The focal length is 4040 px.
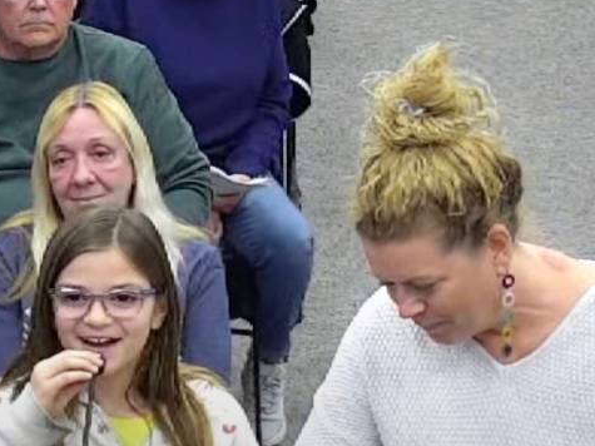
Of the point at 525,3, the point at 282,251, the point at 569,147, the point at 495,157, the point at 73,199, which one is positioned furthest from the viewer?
the point at 525,3

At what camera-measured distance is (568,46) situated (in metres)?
13.1

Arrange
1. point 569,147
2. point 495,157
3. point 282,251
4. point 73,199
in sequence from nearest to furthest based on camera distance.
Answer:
1. point 495,157
2. point 73,199
3. point 282,251
4. point 569,147

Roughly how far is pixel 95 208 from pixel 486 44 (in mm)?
7673

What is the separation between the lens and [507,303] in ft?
16.2

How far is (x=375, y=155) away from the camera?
4.80m

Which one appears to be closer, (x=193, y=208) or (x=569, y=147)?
(x=193, y=208)

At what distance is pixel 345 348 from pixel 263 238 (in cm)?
261

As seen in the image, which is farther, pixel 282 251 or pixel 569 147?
pixel 569 147

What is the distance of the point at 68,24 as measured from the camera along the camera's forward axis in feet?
23.8

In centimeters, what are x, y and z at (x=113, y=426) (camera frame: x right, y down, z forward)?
(-24, 27, 533)

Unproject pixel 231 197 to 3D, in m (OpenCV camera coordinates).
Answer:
(-0.13, -0.05, 7.85)

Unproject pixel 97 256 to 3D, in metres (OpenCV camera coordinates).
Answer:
(-0.26, 0.04, 5.26)

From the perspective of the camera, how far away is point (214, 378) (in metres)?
5.63

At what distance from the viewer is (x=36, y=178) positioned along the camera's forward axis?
6.28 m

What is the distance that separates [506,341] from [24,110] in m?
2.39

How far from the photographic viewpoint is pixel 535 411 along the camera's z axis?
16.3ft

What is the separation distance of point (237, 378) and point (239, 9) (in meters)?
0.96

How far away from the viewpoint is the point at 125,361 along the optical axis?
17.3 ft

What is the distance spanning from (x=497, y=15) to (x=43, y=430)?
29.8ft

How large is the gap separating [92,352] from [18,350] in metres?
1.23

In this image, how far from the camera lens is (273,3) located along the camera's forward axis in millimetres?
8126

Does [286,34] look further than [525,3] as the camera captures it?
No
